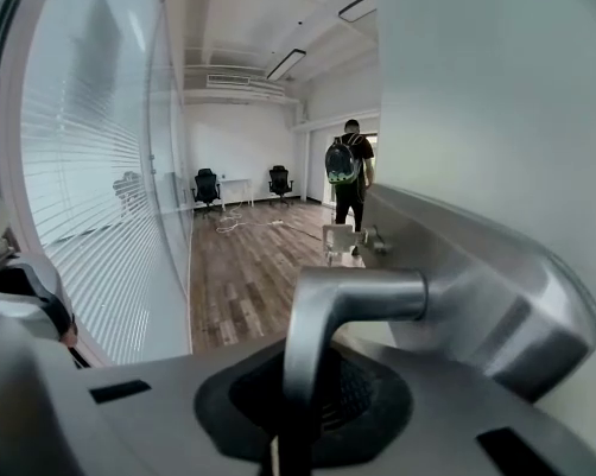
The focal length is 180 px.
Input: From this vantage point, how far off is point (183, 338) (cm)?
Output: Approximately 93.2 cm.
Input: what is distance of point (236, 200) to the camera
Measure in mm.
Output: Roughly 4551 mm.
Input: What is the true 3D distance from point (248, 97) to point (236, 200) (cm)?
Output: Looks like 252.7 cm.
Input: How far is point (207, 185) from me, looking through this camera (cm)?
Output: It's about 379.2 cm away.
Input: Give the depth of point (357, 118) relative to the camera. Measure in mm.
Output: Point (357, 118) sits about 2937 mm away.
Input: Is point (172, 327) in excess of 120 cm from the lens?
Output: Nope.
